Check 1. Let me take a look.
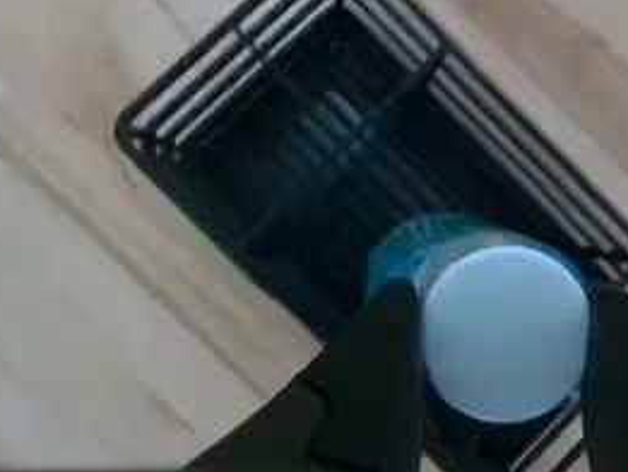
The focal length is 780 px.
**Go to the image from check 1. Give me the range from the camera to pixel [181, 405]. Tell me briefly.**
Approximately 28.9 centimetres.

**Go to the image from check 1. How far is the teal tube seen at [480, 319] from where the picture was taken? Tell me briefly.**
The teal tube seen at [480, 319] sits about 9.5 centimetres away.

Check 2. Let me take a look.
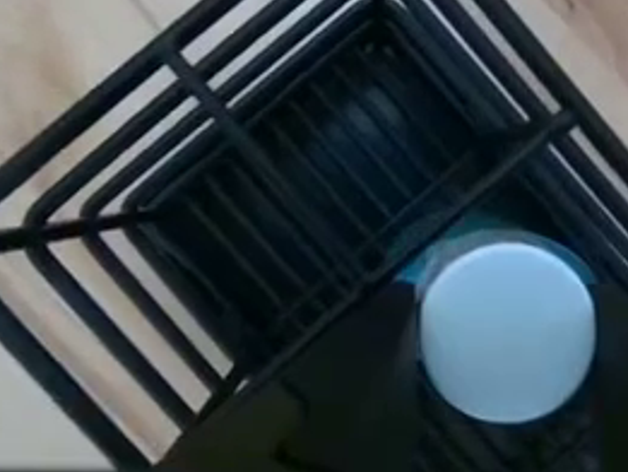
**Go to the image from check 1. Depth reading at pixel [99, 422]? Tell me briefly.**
The depth is 29.1 centimetres.

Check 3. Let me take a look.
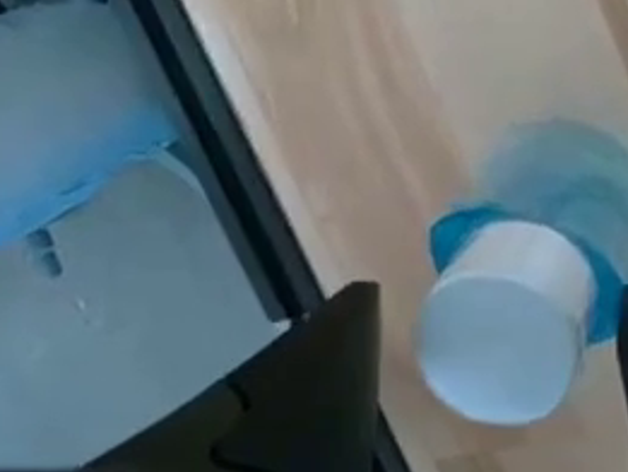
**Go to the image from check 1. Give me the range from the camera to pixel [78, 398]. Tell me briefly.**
Estimated at 29.1 centimetres.

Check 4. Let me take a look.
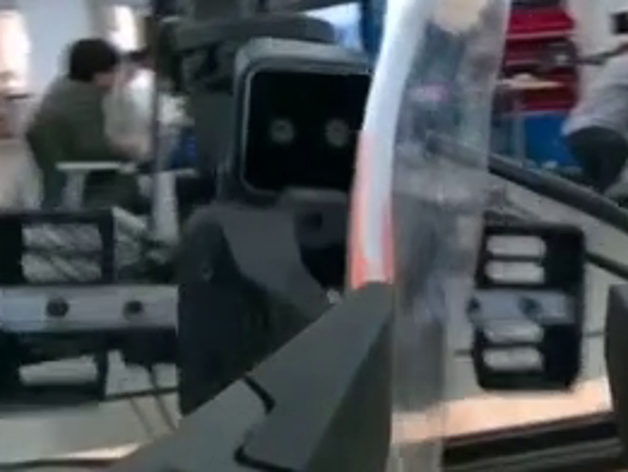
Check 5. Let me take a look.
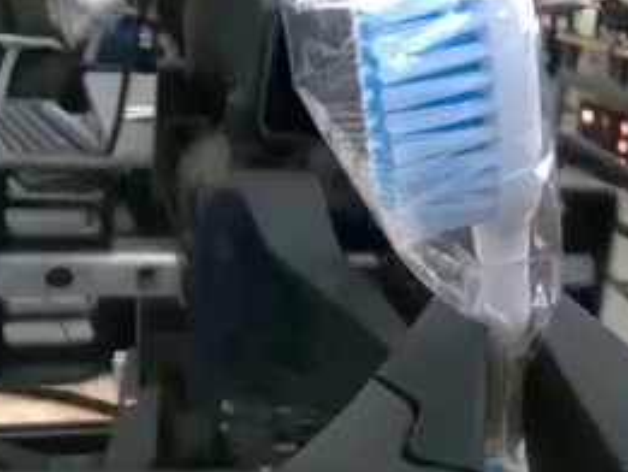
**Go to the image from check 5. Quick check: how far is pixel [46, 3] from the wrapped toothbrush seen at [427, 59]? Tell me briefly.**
My estimate is 326.0 centimetres.

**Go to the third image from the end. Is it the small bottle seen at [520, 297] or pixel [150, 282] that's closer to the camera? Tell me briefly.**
The small bottle seen at [520, 297] is the nearer one.

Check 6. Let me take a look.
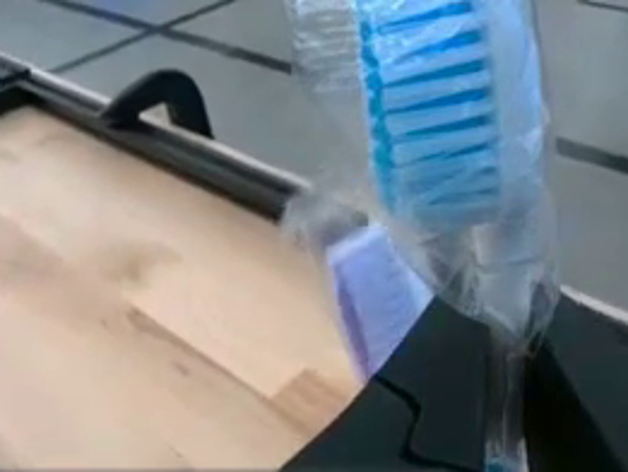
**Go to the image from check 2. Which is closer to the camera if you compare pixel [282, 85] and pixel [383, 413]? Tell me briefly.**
Pixel [383, 413] is in front.

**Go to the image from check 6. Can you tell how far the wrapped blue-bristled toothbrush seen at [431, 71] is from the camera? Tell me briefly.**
Roughly 7.7 centimetres from the viewpoint.

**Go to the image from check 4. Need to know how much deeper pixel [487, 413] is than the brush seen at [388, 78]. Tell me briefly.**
Close to 61.6 centimetres.

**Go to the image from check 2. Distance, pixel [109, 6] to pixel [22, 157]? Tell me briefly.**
It comes to 11.2 centimetres.

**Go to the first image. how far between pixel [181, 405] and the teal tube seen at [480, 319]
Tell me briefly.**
Roughly 21.1 centimetres.

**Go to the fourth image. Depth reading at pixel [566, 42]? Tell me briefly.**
Its depth is about 534.8 centimetres.

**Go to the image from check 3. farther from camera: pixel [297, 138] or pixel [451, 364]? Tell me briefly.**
pixel [297, 138]

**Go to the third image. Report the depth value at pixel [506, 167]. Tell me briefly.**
About 18.4 centimetres from the camera.

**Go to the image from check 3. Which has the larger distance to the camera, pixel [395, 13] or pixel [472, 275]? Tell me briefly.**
It's pixel [395, 13].

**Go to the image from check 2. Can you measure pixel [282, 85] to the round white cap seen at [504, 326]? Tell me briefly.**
About 11.3 centimetres, straight-line.

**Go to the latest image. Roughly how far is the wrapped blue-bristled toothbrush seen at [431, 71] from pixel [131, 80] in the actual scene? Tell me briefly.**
approx 298.6 centimetres

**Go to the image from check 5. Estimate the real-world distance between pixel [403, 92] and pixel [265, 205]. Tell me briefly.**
About 10.6 centimetres.

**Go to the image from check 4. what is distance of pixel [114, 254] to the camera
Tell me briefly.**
About 24.4 centimetres.

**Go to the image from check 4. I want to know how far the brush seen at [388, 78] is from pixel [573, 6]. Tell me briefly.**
That's roughly 565.8 centimetres.

